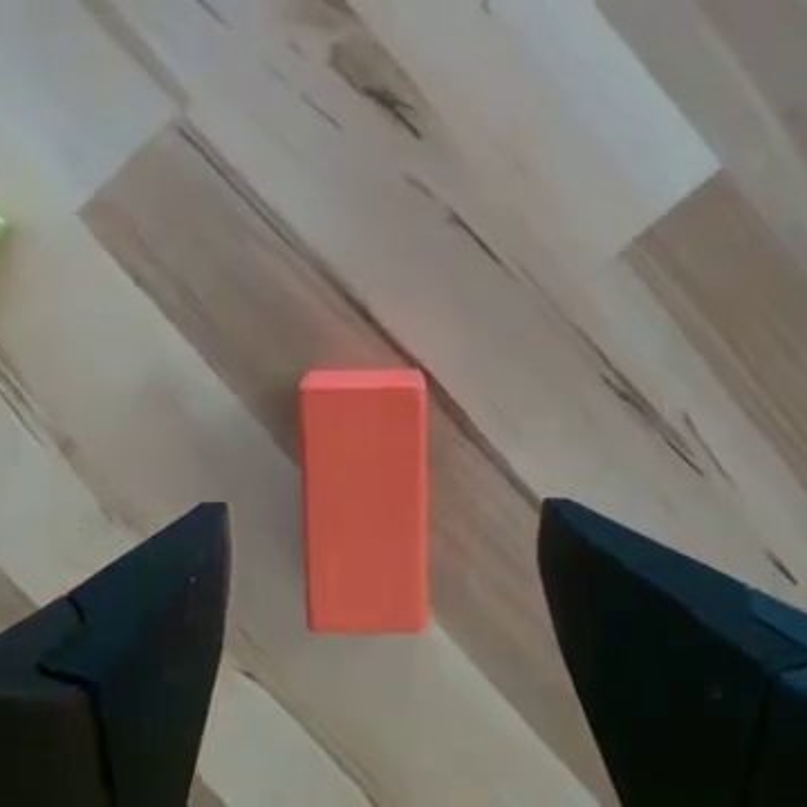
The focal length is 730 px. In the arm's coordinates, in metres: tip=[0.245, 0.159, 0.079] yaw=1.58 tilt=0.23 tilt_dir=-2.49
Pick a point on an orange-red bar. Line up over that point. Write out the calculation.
Orange-red bar: at (366, 498)
Going straight down, the gripper lands at: (405, 442)
Error right in the image ~ -0.009 m
Error up in the image ~ -0.014 m
Image right, in the arm's axes = (cos(yaw), sin(yaw)) = (cos(1.58), sin(1.58)) = (-0.009, 1.000)
Image up, in the arm's axes = (-sin(yaw), cos(yaw)) = (-1.000, -0.009)
Move = error right * image right + error up * image up = -0.009 * (-0.009, 1.000) + (-0.014) * (-1.000, -0.009) = (0.014, -0.009) m
Goal = tip + move = (0.245, 0.159) + (0.014, -0.009) = (0.259, 0.150) m
Distance to move = sqrt(0.014**2 + (-0.009)**2) = 0.017 m
Lined up to begin with (within 0.02 m)? 0.017 < 0.02, so yes
